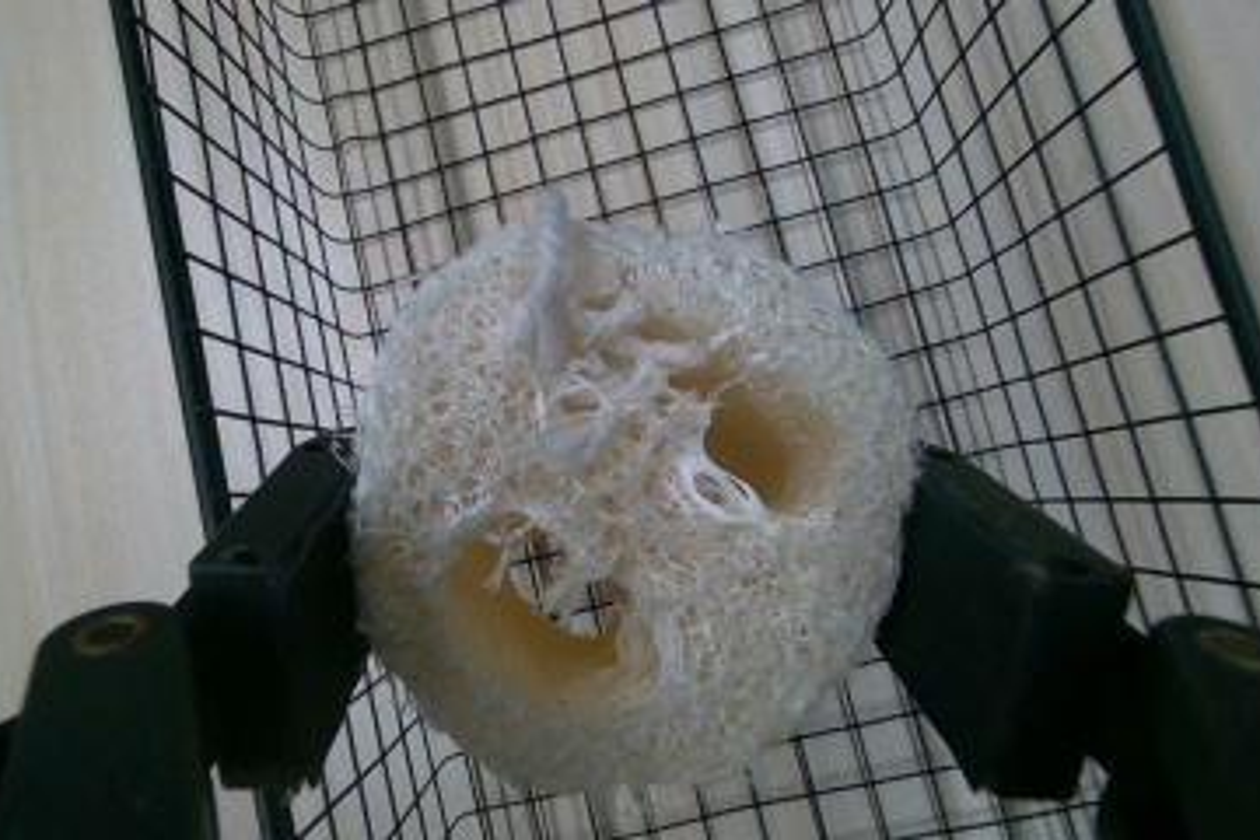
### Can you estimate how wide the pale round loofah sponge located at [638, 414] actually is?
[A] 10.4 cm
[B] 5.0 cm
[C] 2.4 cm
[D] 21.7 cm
[B]

